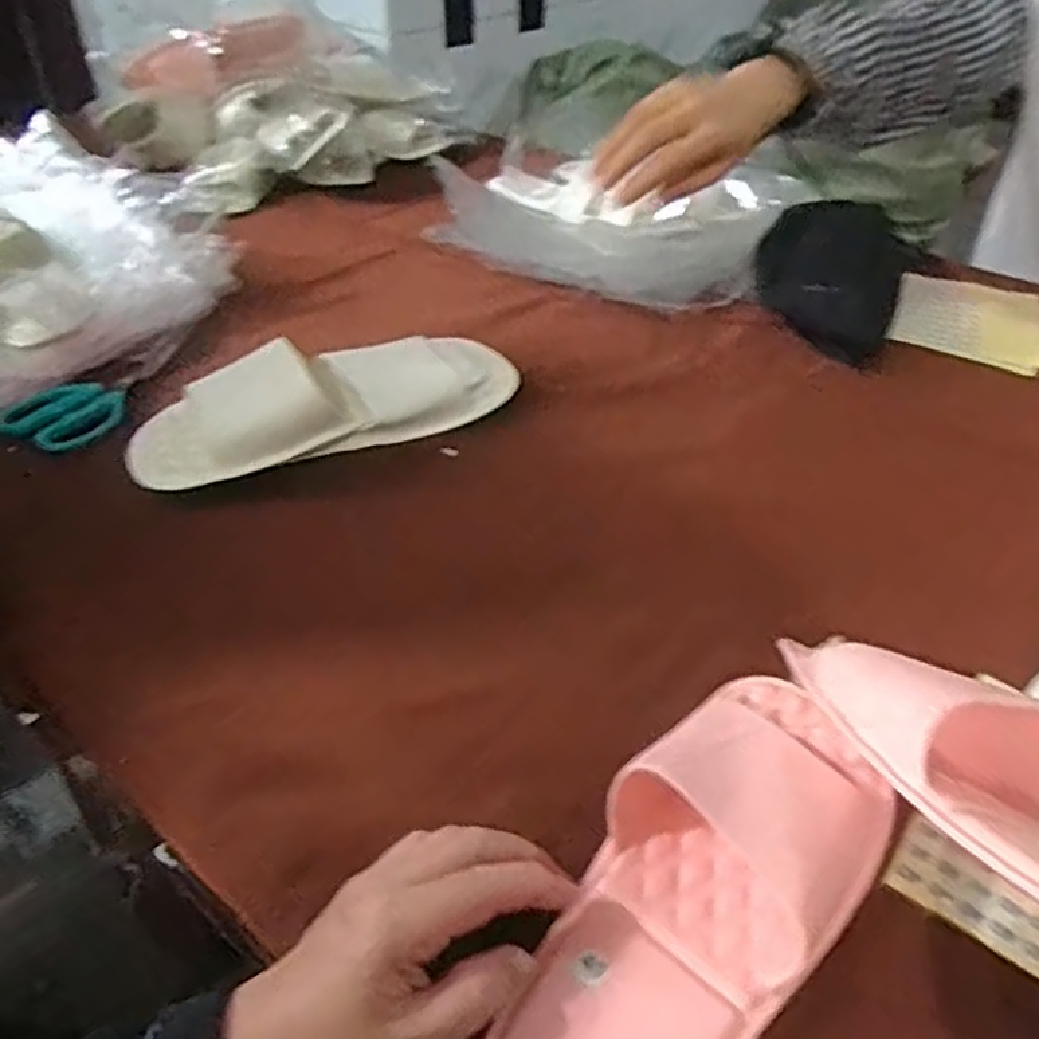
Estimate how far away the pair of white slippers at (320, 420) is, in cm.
66.3
